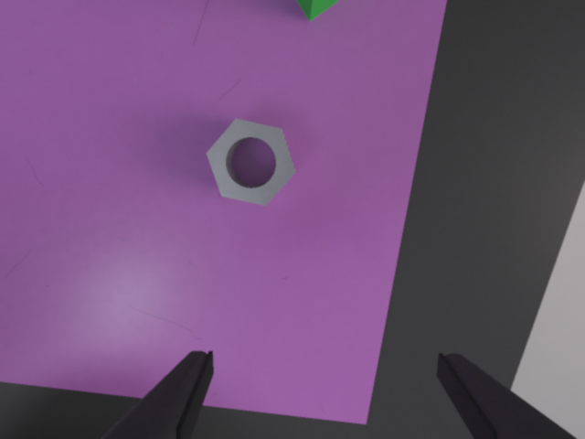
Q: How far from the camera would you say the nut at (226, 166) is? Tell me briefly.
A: It's roughly 0.156 meters from the lens.
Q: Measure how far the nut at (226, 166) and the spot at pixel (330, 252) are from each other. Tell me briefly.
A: roughly 0.063 meters
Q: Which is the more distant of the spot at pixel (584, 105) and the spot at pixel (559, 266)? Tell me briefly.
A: The spot at pixel (559, 266) is the farther one.
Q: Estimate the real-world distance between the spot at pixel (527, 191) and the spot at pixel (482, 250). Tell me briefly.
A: Just about 0.034 meters.
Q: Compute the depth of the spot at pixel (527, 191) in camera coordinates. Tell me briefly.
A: About 0.177 meters.
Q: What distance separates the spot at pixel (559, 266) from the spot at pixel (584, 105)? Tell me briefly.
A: Around 0.960 meters.
